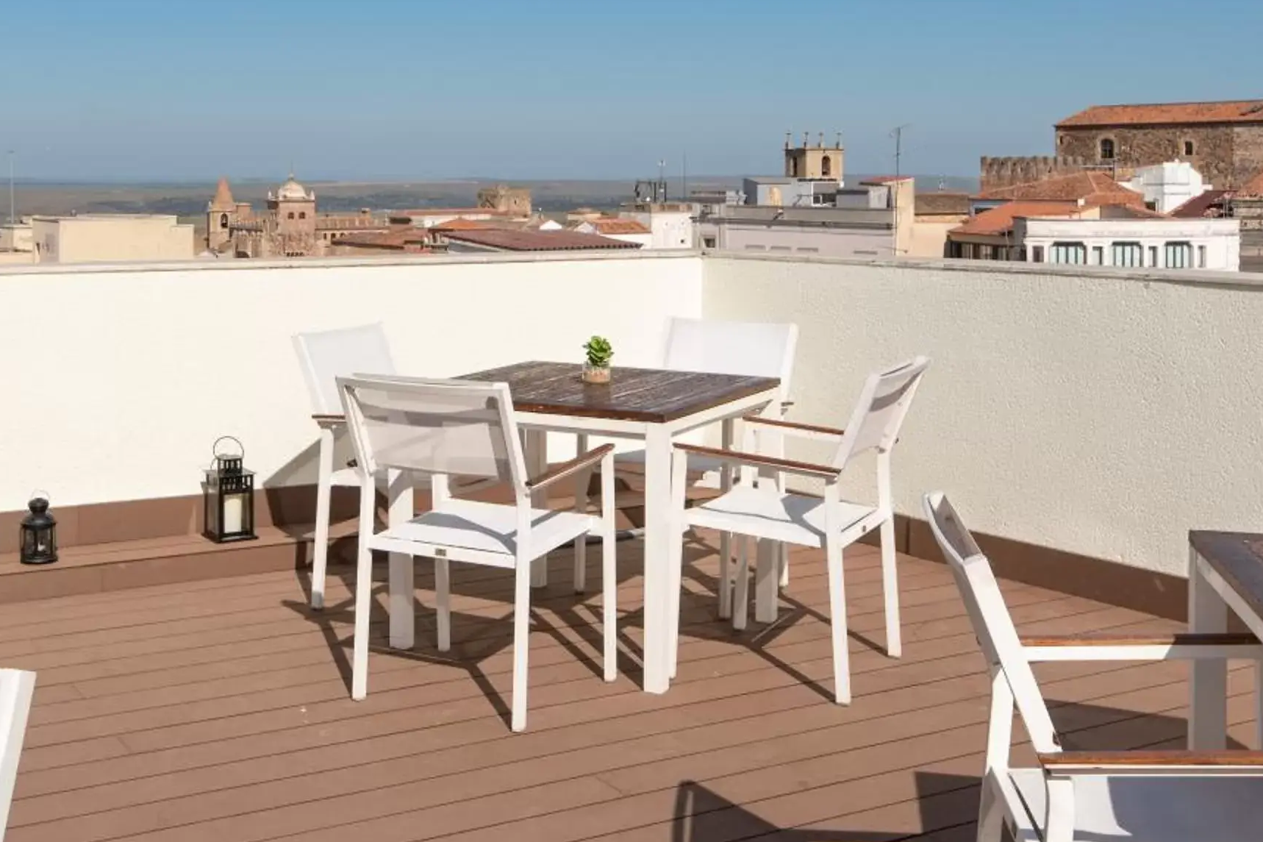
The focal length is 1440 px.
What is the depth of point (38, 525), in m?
4.50
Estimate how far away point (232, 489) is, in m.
4.77
